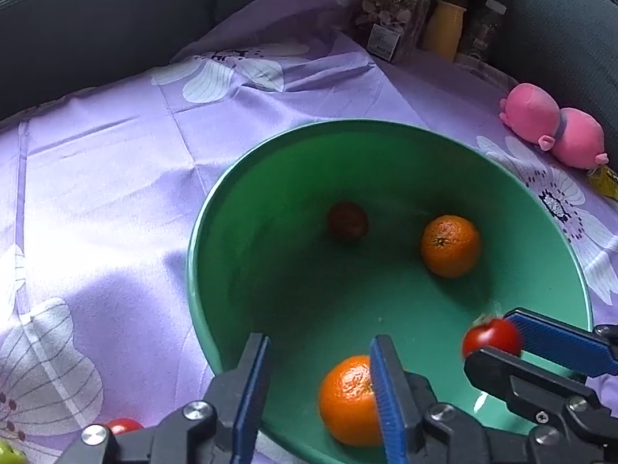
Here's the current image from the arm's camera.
Query: If this image were projected onto a see-through screen, is the red tomato located at (491, 336) on the left or right for viewers behind the screen?
Result: left
Query: Suppose the red tomato located at (491, 336) gets nudged to the left in the picture; would it end up more centred?
Result: yes
Query: If the camera fired its flash, would the pink plush toy located at (556, 126) catch more of that light than the small dark red fruit located at (348, 222)?
Result: no
Query: With scissors working down from the picture's top, which of the small dark red fruit located at (348, 222) or the pink plush toy located at (556, 126) do they reach first?
Result: the pink plush toy
Query: A rope from the camera is just long enough to reach the snack packet located at (390, 17). Would it reach the small dark red fruit located at (348, 222) too?
Result: yes
Query: Scanning this photo from top to bottom, which of the snack packet located at (390, 17) or the pink plush toy located at (556, 126) do you reach last?
Result: the pink plush toy
